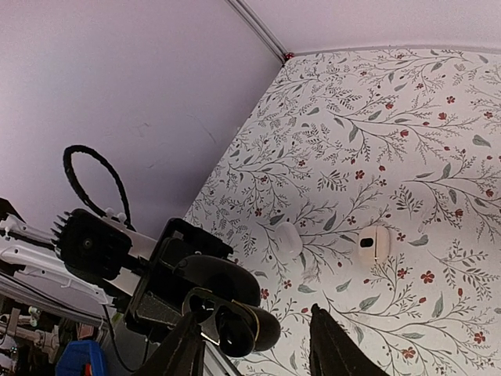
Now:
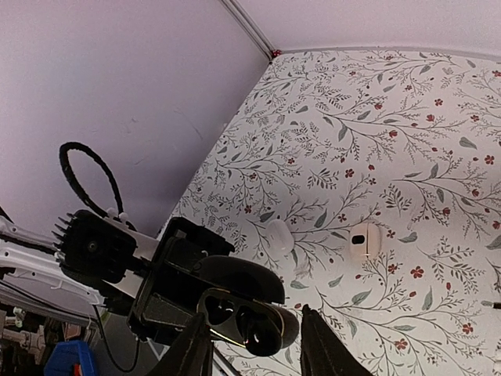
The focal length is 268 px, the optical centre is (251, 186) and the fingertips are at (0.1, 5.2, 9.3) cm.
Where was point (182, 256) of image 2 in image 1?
[175, 256]
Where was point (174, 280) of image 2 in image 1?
[169, 280]
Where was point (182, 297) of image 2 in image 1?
[175, 296]
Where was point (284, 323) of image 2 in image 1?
[260, 325]
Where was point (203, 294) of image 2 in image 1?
[189, 293]
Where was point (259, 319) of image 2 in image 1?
[232, 319]
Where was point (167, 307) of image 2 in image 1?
[158, 305]
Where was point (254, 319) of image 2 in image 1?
[225, 318]
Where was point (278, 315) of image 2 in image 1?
[254, 316]
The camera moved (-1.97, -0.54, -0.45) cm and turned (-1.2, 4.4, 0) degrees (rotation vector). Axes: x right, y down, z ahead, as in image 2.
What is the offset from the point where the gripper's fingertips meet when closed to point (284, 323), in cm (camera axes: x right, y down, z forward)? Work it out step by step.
Match in image 1: (260, 325)
Lens distortion: large, but it mostly cancels out here
Without the rotation = (260, 325) rotated by (1.2, -4.4, 0) degrees = (239, 318)
Disparity in x = 239 - 284 = -45 px
Pixels from centre = 239 - 251 = -12 px
Depth = (focal length * move right - pixels from centre * move ahead) / disparity = (268 * (-1.97) - (-12) * (-0.45)) / (-45) = (-527.96 - 5.4) / (-45) = -533.36 / (-45) = 11.9 cm
Right of the camera: about 1.6 cm
Down from the camera: about 6.8 cm
From the fingertips = (right, down, depth) - fingertips = (1.6, 6.8, 11.9) - (0.1, 5.2, 9.3) = (1.5, 1.6, 2.6) cm
Is that point where the fingertips would close? no
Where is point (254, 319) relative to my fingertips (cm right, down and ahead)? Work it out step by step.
Match in image 1: (225, 318)
Lens distortion: large, but it mostly cancels out here
Without the rotation = (225, 318) rotated by (1.2, -4.4, 0) degrees = (204, 312)
Disparity in x = 204 - 254 = -50 px
Pixels from centre = 204 - 251 = -47 px
Depth = (focal length * move right - pixels from centre * move ahead) / disparity = (268 * (-1.97) - (-47) * (-0.45)) / (-50) = (-527.96 - 21.15) / (-50) = -549.11 / (-50) = 11.0 cm
Right of the camera: about 0.1 cm
Down from the camera: about 6.0 cm
From the fingertips = (right, down, depth) - fingertips = (0.1, 6.0, 11.0) - (0.1, 5.2, 9.3) = (0.0, 0.8, 1.7) cm
Is that point where the fingertips would close? maybe
